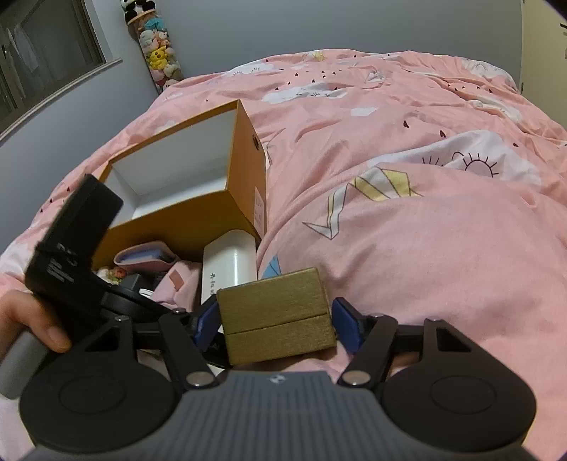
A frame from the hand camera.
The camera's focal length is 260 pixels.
line length the surface at (420, 118) to the surface at (170, 125)	624 millimeters
Euclidean distance the surface at (466, 74) to the surface at (114, 111)	2152 millimeters
closest between the surface at (442, 367) and the surface at (420, 118)	the surface at (442, 367)
the surface at (466, 74) depth (from camera)	628 millimeters
